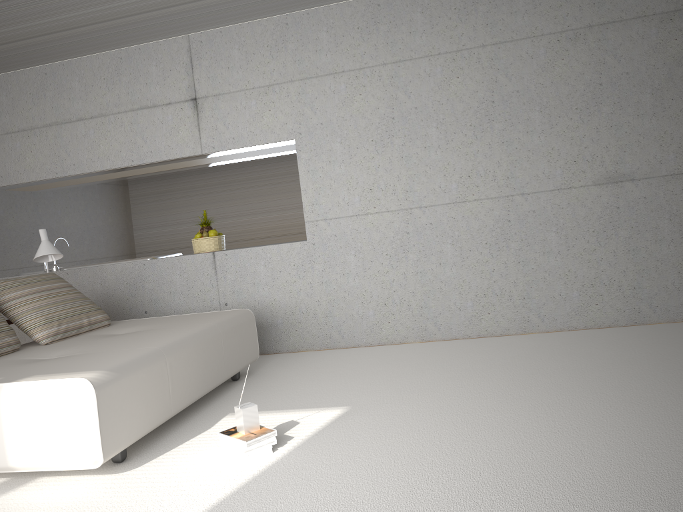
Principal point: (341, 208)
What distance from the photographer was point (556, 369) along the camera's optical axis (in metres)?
3.85

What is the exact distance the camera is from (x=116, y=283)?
232 inches

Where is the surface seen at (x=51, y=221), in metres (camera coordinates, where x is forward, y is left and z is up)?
(8.44, 4.15, -0.17)

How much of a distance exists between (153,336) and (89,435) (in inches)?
46.4

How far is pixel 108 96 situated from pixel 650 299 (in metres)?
5.33

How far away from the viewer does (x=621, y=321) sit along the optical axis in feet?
15.9

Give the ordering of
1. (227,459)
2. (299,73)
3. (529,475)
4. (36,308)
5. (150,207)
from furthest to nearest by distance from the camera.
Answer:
1. (150,207)
2. (299,73)
3. (36,308)
4. (227,459)
5. (529,475)

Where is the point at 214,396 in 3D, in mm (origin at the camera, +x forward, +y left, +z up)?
(4237, 913, -1348)

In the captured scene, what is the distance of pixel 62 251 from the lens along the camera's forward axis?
8576 mm

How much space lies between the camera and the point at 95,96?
19.5 feet

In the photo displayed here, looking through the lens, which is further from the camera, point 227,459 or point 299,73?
point 299,73

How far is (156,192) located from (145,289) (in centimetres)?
481

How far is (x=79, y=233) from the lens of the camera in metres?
8.98

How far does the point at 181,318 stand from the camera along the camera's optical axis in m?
4.81

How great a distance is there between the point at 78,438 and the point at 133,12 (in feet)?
11.8

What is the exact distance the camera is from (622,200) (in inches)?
192

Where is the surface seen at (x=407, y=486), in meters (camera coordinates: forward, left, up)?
(2.42, -0.27, -1.14)

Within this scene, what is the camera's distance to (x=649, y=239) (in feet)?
15.8

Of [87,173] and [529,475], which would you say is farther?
[87,173]

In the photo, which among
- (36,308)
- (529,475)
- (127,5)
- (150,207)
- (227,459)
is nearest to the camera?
(529,475)

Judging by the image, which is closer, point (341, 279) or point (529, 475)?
point (529, 475)

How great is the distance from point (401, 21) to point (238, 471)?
3.97 meters

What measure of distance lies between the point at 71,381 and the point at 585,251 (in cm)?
397
